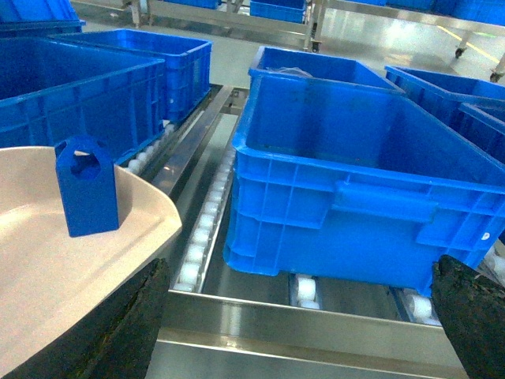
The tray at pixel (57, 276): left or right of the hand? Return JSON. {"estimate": "left"}
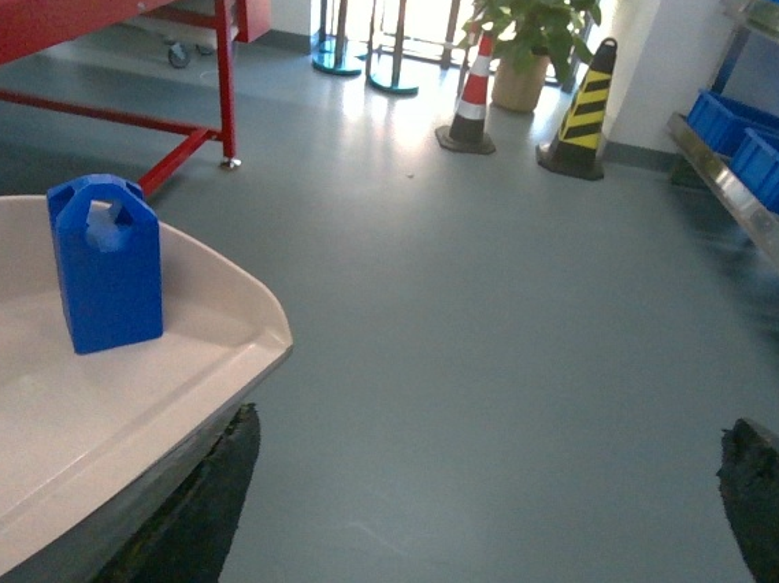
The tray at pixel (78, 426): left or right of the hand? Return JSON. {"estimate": "left"}
